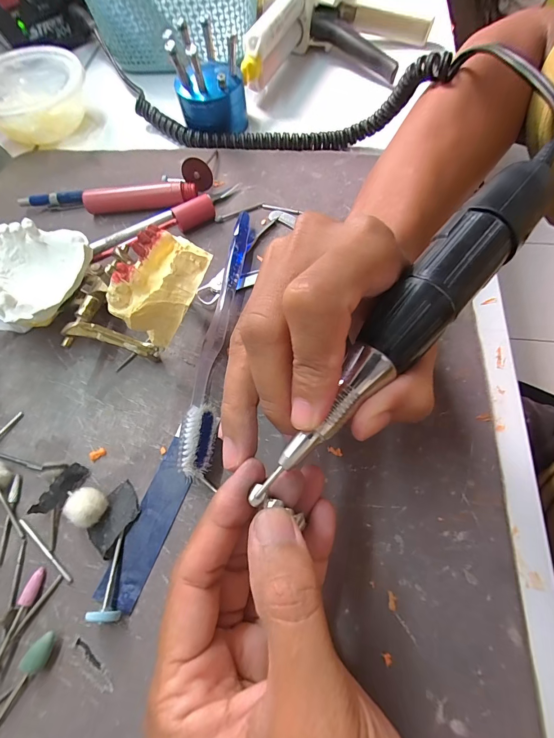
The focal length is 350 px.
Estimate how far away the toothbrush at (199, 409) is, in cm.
21.9
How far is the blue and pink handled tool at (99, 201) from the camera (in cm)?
27.6
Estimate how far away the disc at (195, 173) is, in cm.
27.8
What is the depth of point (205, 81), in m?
0.265
